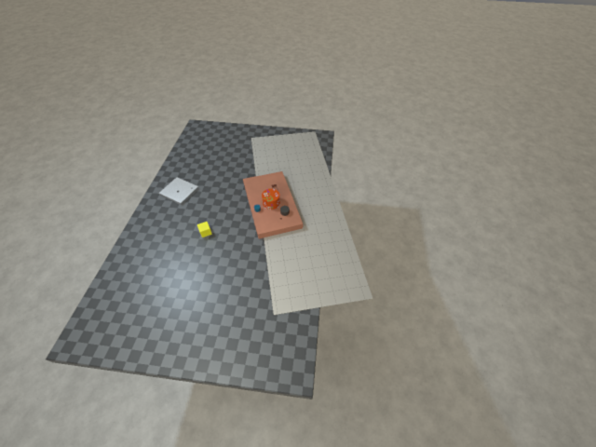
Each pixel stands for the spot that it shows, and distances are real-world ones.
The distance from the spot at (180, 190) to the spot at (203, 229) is 192 mm.
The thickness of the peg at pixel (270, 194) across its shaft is 50 mm.
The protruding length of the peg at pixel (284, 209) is 15 mm.
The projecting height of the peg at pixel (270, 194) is 34 mm.
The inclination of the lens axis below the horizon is 52°.
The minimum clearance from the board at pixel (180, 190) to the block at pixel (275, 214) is 138 mm.
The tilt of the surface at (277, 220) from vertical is 90°.
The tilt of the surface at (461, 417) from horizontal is 0°.
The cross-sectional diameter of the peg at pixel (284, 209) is 26 mm.
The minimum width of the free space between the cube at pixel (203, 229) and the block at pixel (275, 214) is 118 mm.
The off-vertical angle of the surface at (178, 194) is 90°.
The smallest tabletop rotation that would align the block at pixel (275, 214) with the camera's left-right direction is 73°.
